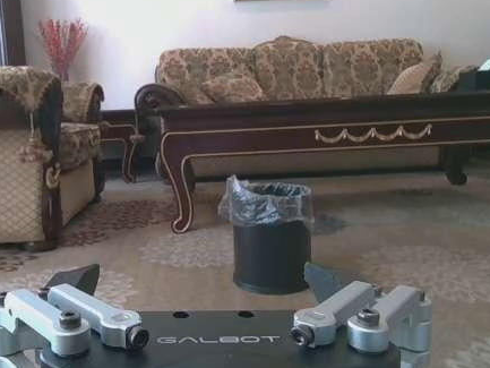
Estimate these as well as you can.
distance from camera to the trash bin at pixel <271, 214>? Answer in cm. 114.2 cm
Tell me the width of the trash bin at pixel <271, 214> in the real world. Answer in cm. 20.5 cm
